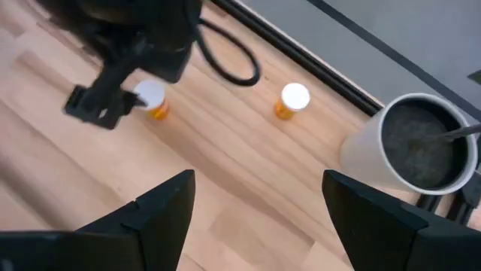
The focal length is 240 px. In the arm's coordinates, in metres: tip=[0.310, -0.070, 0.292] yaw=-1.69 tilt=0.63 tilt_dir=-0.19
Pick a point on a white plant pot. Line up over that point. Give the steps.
White plant pot: pixel (421, 143)
Spot straight below the gripper: (236, 197)
Gap right in the picture: about 0.238 m
Gap up in the picture: about 0.064 m
Picture right, in the arm's axes = (cos(yaw), sin(yaw)) = (cos(-1.69), sin(-1.69)) = (-0.119, -0.993)
Picture up, in the arm's axes = (-sin(yaw), cos(yaw)) = (0.993, -0.119)
Move = gap right * picture right + gap up * picture up = 0.238 * (-0.119, -0.993) + 0.064 * (0.993, -0.119) = (0.035, -0.244) m
New position = tip + move = (0.310, -0.070) + (0.035, -0.244) = (0.345, -0.314) m
Distance to move = sqrt(0.035^2 + (-0.244)^2) = 0.246 m
Lined up already (within 0.02 m)? 0.246 >= 0.02, so no
